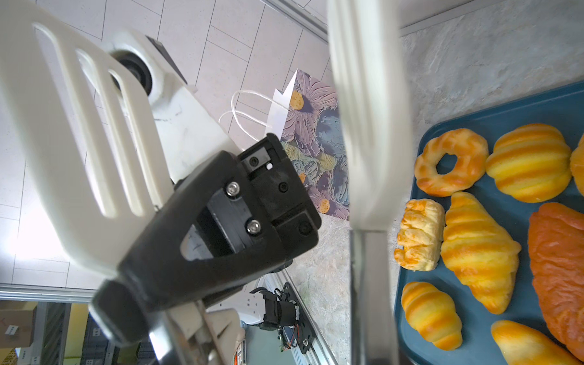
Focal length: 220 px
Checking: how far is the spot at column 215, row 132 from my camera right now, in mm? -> 137 millimetres
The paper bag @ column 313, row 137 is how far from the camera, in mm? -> 394 millimetres
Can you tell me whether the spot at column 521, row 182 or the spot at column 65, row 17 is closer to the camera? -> The spot at column 521, row 182
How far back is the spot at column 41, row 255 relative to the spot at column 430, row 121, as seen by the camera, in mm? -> 176 millimetres
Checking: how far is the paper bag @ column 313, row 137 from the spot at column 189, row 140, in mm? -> 280 millimetres
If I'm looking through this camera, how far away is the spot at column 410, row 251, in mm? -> 361 millimetres
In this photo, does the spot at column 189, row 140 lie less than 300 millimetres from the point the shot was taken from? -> Yes
